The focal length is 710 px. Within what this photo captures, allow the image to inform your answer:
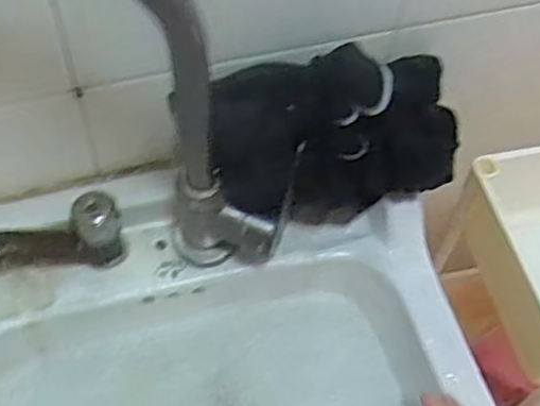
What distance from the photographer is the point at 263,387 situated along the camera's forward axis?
1.946 ft

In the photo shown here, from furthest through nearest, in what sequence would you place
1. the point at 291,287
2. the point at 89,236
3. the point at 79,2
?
the point at 291,287
the point at 89,236
the point at 79,2

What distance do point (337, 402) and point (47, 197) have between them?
30.9cm

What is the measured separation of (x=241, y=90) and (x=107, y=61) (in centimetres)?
10.3

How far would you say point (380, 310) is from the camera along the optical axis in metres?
0.60

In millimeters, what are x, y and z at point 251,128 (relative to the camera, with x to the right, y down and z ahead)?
(-14, -58, 548)

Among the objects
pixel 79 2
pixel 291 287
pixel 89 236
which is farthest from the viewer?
pixel 291 287

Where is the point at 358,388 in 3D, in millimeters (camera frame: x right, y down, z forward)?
(72, 153, 587)

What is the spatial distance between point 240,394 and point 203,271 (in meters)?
0.11

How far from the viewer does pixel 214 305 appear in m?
0.62

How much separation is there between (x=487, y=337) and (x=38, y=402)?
49.9 centimetres

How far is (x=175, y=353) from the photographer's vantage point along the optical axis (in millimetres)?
603

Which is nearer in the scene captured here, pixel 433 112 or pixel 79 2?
pixel 79 2

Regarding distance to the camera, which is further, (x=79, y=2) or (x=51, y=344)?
(x=51, y=344)

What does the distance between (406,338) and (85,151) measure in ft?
1.01

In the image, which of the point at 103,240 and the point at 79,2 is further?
the point at 103,240

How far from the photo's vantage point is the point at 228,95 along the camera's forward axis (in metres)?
0.55

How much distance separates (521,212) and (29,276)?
614 millimetres

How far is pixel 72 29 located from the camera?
0.48 metres

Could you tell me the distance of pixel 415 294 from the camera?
59.7 cm

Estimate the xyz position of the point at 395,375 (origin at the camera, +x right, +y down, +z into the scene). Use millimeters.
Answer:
(104, 143, 594)

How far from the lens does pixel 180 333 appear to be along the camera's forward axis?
2.003 feet

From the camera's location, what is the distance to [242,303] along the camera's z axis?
61.8cm
